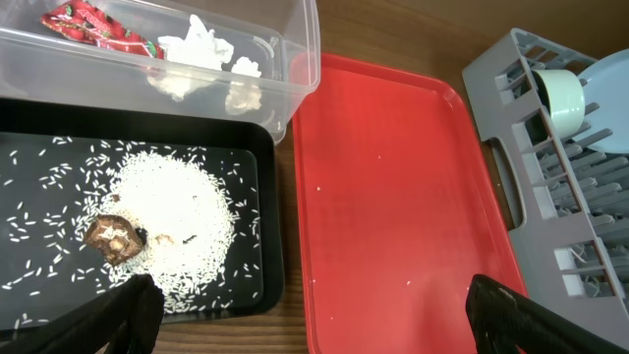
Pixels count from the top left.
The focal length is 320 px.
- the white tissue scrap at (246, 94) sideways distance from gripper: 6.2 centimetres left
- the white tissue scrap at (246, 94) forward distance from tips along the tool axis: 22.1 centimetres
